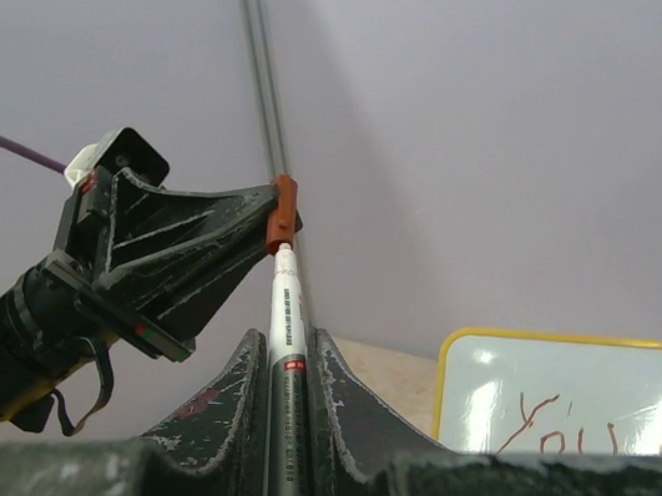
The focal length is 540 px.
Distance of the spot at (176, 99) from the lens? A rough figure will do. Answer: It's about 81 centimetres away.
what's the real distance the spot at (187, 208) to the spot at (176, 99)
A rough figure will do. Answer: Just about 61 centimetres.
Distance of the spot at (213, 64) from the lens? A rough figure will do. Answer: I'd say 86 centimetres.
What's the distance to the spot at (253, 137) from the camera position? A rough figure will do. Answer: Around 94 centimetres.
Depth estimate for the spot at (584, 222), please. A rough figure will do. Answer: The spot at (584, 222) sits about 71 centimetres away.
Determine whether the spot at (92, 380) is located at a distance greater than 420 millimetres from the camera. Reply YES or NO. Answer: YES.
